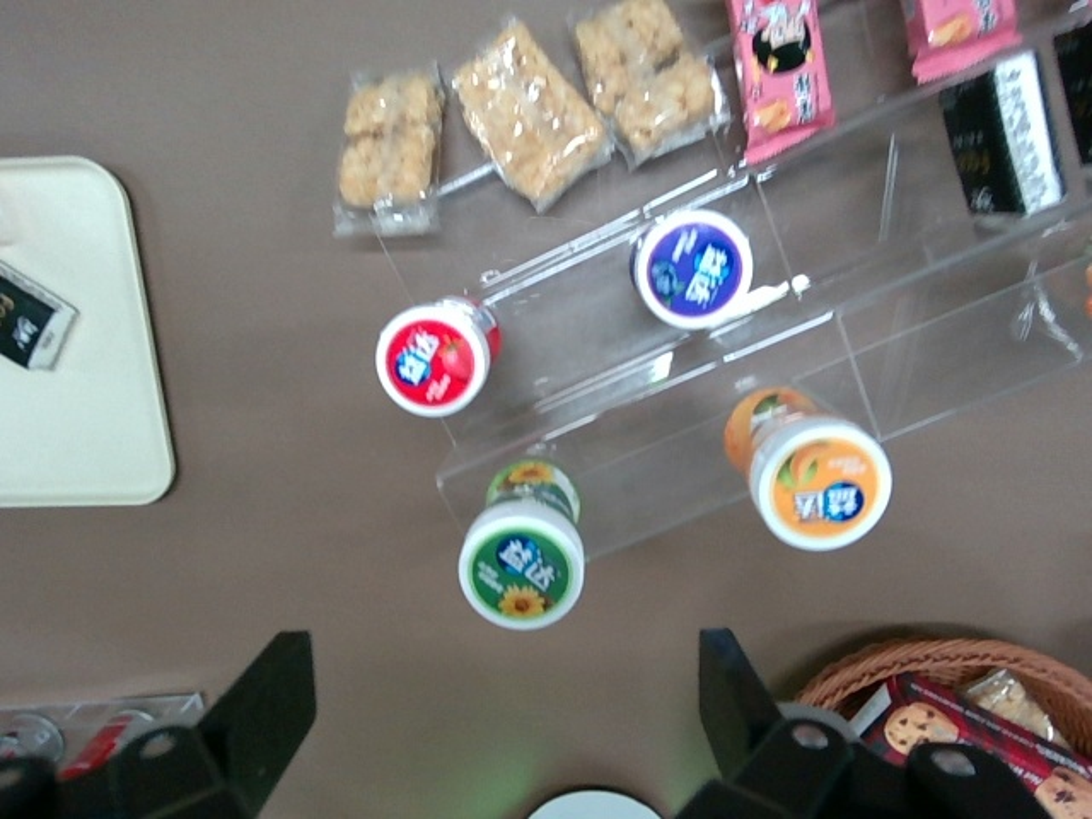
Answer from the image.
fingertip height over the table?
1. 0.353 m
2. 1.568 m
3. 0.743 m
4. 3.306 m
1
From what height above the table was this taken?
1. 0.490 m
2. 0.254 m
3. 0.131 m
1
